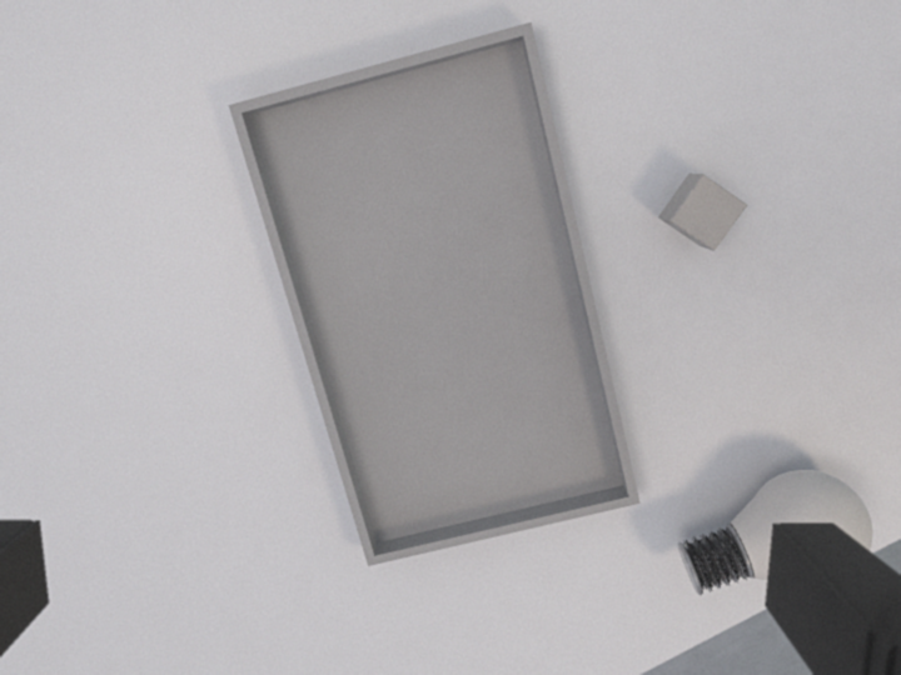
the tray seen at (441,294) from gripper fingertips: 26cm.
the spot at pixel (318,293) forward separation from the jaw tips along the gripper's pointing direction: 26cm.
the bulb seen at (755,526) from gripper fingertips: 28cm.
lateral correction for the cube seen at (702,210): Right 11cm.
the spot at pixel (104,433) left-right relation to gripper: Left.
